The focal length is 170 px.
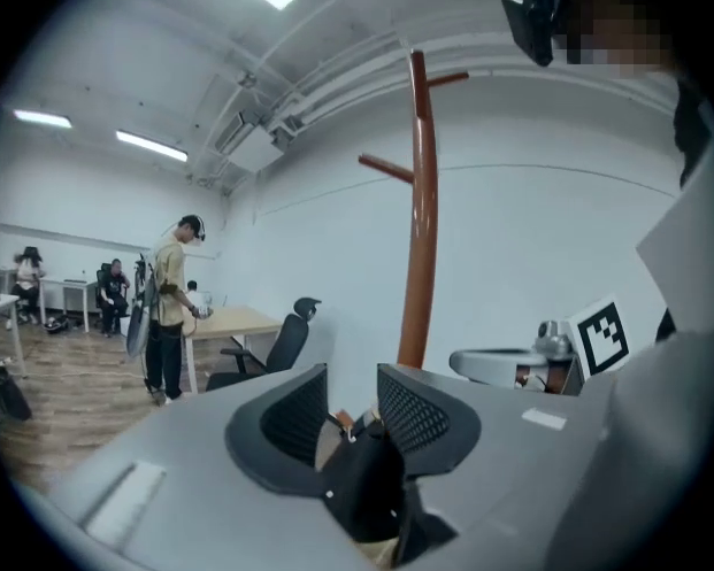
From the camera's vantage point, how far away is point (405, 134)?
4.122 ft

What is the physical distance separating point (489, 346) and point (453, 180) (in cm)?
113.9

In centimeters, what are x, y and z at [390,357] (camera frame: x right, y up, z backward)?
(23.9, -51.8, -117.9)

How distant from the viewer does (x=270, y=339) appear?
78.40 inches

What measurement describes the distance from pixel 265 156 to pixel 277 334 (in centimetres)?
252.6

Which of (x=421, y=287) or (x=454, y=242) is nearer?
(x=421, y=287)

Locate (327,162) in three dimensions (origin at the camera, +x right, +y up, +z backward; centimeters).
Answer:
(-34.1, 142.7, -173.7)

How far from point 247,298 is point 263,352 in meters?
0.881

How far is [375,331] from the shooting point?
1.259m

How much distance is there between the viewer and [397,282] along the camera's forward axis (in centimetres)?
121.0

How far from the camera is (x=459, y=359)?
6.56 inches

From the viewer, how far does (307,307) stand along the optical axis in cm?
123.2

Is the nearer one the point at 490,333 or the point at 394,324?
the point at 490,333

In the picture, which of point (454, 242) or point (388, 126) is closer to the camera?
point (454, 242)

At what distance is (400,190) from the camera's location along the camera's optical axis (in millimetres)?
1257

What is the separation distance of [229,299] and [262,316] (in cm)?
143.2

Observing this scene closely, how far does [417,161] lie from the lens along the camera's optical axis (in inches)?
7.17

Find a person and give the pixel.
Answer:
(169, 313)
